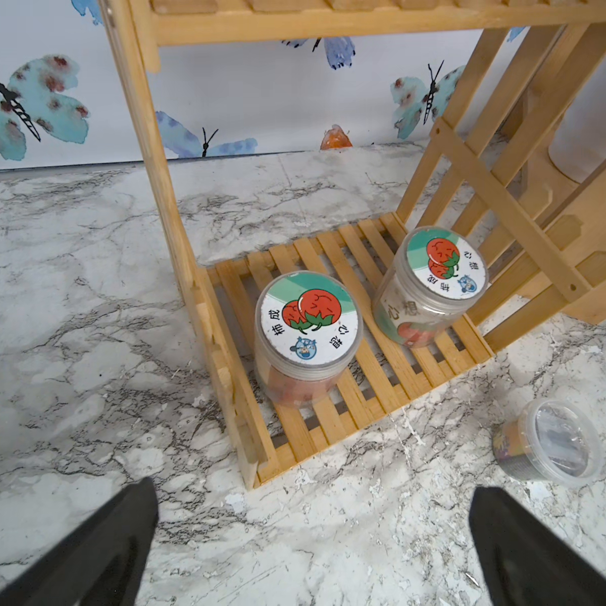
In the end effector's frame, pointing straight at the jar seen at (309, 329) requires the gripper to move down.
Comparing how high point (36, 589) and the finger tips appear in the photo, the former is lower.
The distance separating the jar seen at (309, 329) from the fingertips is 16.0cm.
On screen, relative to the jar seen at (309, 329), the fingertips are lower.
